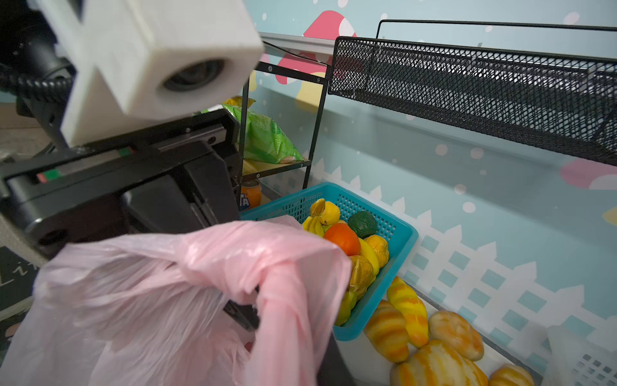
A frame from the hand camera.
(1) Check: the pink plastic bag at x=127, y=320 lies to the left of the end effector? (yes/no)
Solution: Yes.
